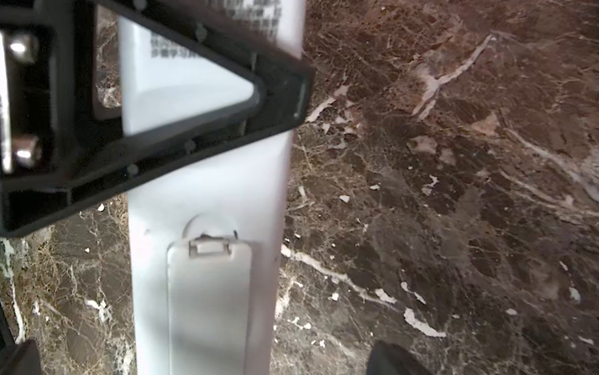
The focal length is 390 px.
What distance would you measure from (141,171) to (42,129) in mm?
24

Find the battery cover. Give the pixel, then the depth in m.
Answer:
[211, 326], 0.122 m

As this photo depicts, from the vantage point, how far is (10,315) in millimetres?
313

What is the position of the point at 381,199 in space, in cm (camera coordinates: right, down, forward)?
(4.9, 0.6, 27.5)

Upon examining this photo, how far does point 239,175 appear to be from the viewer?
4.19 inches

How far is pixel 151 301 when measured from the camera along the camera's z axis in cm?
11.5

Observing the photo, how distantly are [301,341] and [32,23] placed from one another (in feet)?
0.778

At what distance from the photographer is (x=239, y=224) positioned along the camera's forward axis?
0.113 meters

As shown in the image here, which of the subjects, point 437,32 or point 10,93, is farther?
point 437,32

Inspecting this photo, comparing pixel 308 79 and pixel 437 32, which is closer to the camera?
pixel 308 79

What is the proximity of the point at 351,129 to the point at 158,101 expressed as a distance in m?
0.214

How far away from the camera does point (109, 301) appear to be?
29.5 centimetres

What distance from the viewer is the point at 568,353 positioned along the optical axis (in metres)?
0.236

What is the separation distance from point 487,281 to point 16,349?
0.777 feet

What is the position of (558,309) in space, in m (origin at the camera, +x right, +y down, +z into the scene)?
(0.125, 0.055, 0.242)

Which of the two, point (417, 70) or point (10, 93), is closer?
point (10, 93)

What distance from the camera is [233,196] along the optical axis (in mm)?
109

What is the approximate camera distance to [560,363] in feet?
0.772
